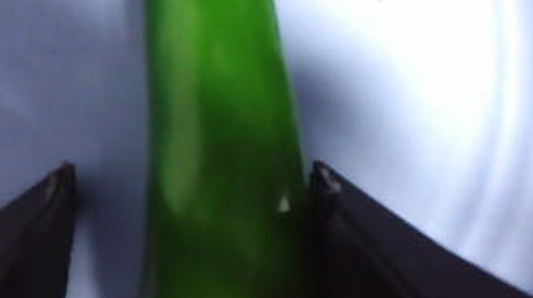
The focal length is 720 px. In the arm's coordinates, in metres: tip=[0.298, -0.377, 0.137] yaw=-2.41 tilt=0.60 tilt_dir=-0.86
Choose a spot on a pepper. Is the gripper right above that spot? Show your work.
Pepper: at (213, 107)
Going straight down, the gripper lands at: (191, 188)
Offset right in the image ~ 0.003 m
Offset up in the image ~ 0.012 m
Image right, in the arm's axes = (cos(yaw), sin(yaw)) = (cos(-2.41), sin(-2.41)) = (-0.744, -0.668)
Image up, in the arm's axes = (-sin(yaw), cos(yaw)) = (0.668, -0.744)
Move = offset right * image right + offset up * image up = 0.003 * (-0.744, -0.668) + 0.012 * (0.668, -0.744) = (0.006, -0.011) m
New position = tip + move = (0.298, -0.377) + (0.006, -0.011) = (0.304, -0.388) m
Distance to move = sqrt(0.006**2 + (-0.011)**2) = 0.013 m
Lined up (within 0.02 m)? 0.013 < 0.02, so yes
